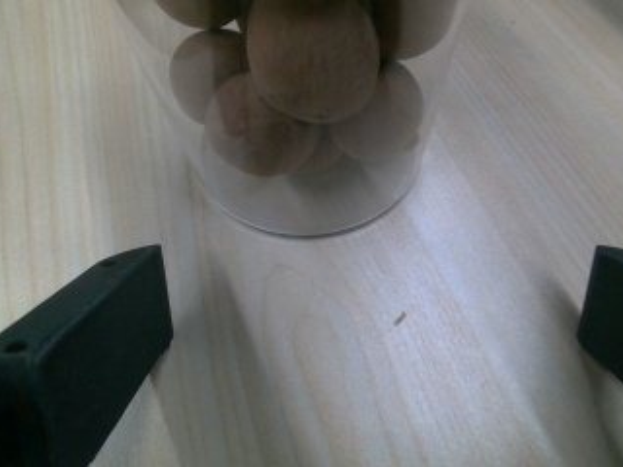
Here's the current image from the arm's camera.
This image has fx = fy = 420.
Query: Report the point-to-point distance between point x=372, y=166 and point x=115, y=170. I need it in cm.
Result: 9.7 cm.
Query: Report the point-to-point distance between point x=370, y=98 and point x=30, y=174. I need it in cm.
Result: 13.2 cm.
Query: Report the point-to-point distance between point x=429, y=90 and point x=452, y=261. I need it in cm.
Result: 5.5 cm.
